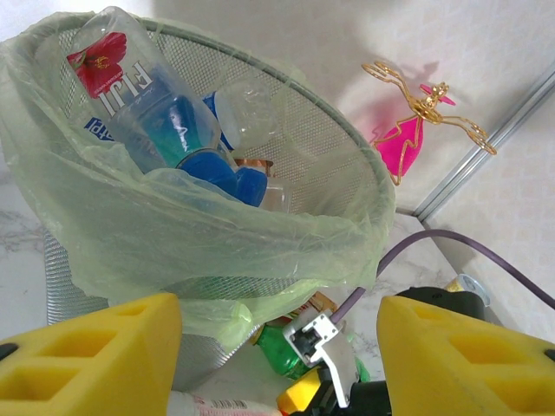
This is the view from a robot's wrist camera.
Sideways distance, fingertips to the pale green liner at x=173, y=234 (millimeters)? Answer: 44 mm left.
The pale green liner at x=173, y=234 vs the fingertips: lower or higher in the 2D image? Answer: Higher.
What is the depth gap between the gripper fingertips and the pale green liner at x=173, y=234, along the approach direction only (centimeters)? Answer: Approximately 4.8 cm.
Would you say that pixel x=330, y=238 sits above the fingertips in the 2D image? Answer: Yes.
